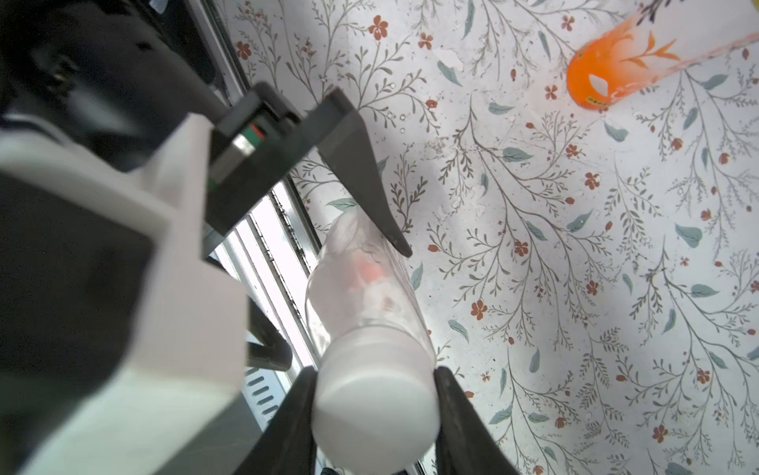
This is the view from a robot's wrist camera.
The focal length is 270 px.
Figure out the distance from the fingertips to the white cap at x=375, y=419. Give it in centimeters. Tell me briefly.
From the end effector fingertips to the white cap at x=375, y=419 it is 1.9 cm.
